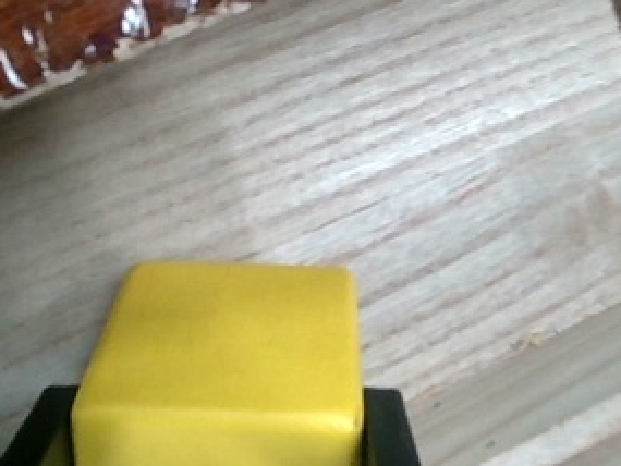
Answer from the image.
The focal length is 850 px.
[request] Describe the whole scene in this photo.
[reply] A yellow block sits between two dark gripper fingers at the bottom of the view. Behind it is a pale, grey-brown surface with streaks like wood grain. A glossy reddish-brown surface with a rough, pale edge shows in the top left corner.
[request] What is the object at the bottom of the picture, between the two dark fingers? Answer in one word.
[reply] Block
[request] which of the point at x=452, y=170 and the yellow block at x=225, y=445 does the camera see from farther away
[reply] point at x=452, y=170
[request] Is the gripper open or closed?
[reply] Closed on an object
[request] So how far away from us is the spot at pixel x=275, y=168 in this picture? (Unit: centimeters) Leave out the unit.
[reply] 21.6
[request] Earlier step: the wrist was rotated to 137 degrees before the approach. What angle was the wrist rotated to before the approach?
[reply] 137 degrees
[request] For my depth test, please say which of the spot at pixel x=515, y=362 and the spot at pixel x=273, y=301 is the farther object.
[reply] spot at pixel x=515, y=362
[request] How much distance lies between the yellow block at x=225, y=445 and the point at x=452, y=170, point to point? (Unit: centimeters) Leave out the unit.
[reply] 11.0
